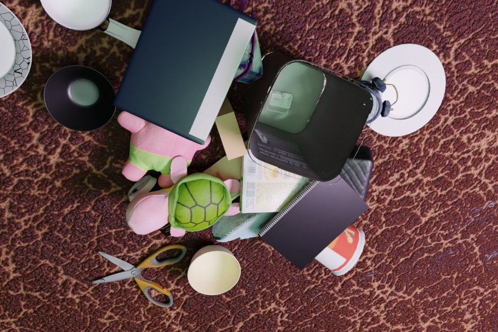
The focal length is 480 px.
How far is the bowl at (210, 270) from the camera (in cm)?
110.7
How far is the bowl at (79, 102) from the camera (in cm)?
90.0
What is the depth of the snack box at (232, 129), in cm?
94.8
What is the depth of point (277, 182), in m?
0.99
